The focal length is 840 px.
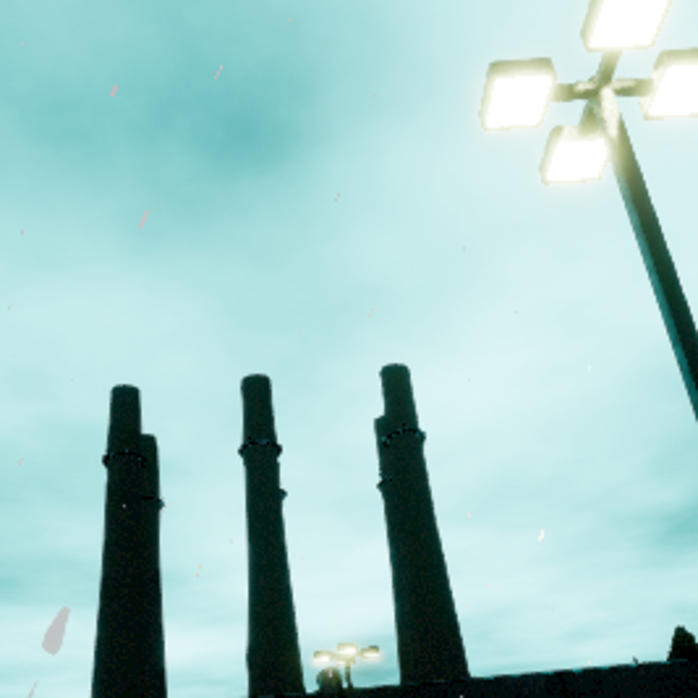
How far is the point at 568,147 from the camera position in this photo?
10.00 metres

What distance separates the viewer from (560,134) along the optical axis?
993 centimetres

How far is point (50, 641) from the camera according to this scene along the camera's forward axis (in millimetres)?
1018

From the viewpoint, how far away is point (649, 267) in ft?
26.8
